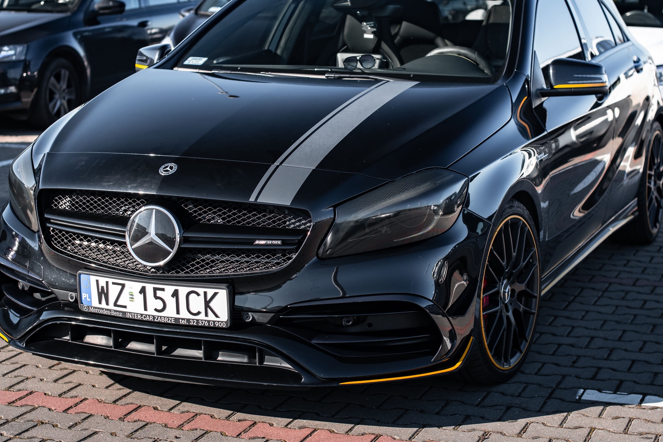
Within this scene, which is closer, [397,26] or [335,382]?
[335,382]

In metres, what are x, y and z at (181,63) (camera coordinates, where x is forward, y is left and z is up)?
(5.14, 0.74, 0.78)

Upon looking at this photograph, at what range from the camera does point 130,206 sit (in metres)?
3.79

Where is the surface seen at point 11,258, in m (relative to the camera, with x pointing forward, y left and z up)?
(4.07, 1.24, -0.14)

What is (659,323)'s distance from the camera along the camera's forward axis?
517 cm

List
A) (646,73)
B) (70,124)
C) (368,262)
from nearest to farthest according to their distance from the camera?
1. (368,262)
2. (70,124)
3. (646,73)

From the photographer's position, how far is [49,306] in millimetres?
3918

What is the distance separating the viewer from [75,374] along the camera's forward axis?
14.6 feet

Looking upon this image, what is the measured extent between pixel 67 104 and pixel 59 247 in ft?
25.6

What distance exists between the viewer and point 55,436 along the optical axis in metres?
3.83

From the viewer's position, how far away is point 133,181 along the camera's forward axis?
149 inches

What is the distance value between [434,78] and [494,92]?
333mm

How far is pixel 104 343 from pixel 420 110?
1529 mm

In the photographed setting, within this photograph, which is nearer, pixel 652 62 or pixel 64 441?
pixel 64 441

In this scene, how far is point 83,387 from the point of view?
14.1 ft

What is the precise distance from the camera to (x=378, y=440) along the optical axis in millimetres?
3812

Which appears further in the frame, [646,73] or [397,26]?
[646,73]

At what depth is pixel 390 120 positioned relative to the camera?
411 cm

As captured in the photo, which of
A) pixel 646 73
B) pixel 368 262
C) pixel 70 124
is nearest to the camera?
pixel 368 262

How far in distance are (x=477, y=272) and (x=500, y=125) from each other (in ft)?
2.38

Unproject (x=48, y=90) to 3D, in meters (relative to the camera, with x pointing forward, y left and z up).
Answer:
(11.08, 2.99, 1.39)

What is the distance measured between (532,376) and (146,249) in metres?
1.76

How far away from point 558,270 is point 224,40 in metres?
2.01
